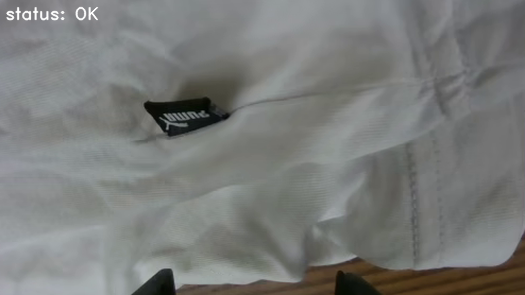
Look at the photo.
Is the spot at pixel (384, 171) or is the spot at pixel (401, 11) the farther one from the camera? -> spot at pixel (384, 171)
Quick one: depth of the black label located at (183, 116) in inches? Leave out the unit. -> 4.0
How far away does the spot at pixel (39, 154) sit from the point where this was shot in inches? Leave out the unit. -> 4.6
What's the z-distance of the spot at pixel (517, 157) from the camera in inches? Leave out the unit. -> 3.9
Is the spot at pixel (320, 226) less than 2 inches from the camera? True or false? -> false
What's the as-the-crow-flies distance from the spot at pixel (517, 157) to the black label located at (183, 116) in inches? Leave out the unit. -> 3.9
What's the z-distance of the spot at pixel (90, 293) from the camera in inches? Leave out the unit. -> 6.1
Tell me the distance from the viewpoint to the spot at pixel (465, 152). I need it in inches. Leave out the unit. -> 4.0
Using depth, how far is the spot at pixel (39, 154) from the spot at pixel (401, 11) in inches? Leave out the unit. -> 4.8
